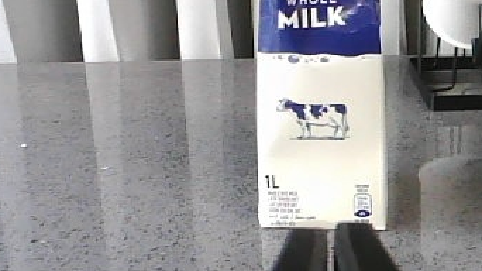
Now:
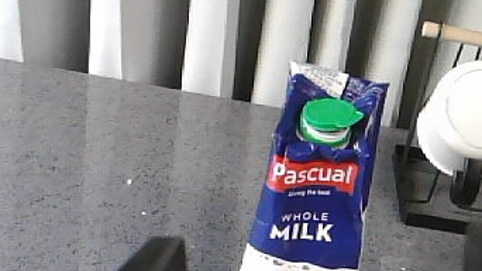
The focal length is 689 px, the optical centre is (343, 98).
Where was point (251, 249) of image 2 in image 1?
[262, 55]
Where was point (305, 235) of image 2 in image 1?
[316, 22]
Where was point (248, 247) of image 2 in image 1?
[259, 59]
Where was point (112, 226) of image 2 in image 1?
[124, 150]
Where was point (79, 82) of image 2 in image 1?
[76, 66]
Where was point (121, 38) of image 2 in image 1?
[110, 14]
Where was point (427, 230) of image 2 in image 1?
[459, 112]
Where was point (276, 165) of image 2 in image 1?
out of view
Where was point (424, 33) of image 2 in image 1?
out of view
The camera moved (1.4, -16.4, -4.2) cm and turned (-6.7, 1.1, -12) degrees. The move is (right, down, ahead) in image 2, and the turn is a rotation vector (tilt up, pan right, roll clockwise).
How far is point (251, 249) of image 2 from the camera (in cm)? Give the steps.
In image 1: (262, 55)
Lens distortion: small
With the camera's turn undone = (262, 55) rotated by (6.7, -1.1, 12) degrees = (267, -44)
Shift in y = -44 − 249 = -293 px
Pixels from centre = -44 − 98 = -142 px
Depth = (focal length × move down − pixels from centre × move ahead) ÷ shift = (689 × (-16.4) − (-142) × (-4.2)) ÷ (-293) = (-11299.6 − 596.4) ÷ (-293) = -11896 ÷ (-293) = 40.6 cm
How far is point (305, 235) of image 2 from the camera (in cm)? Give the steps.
In image 1: (316, 22)
Lens distortion: small
With the camera's turn undone = (316, 22) rotated by (6.7, -1.1, 12) degrees = (327, -66)
Shift in y = -66 − 235 = -301 px
Pixels from centre = -66 − 98 = -164 px
Depth = (focal length × move down − pixels from centre × move ahead) ÷ shift = (689 × (-16.4) − (-164) × (-4.2)) ÷ (-301) = (-11299.6 − 688.8) ÷ (-301) = -11988.4 ÷ (-301) = 39.8 cm
